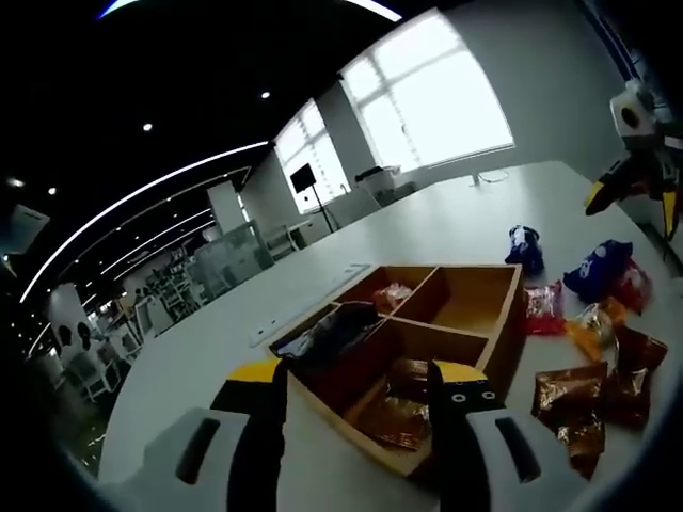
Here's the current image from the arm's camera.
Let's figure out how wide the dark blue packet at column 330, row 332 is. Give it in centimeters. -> Side to side, the width of the dark blue packet at column 330, row 332 is about 3.2 cm.
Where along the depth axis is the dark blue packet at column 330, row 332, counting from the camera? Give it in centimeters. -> In this image, the depth of the dark blue packet at column 330, row 332 is roughly 16.9 cm.
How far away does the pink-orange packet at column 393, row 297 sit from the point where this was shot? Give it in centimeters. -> From the viewpoint of this photo, the pink-orange packet at column 393, row 297 is 25.8 cm away.
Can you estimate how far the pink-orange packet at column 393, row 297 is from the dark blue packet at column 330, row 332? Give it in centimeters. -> The 3D distance between the dark blue packet at column 330, row 332 and the pink-orange packet at column 393, row 297 comes to 11.1 cm.
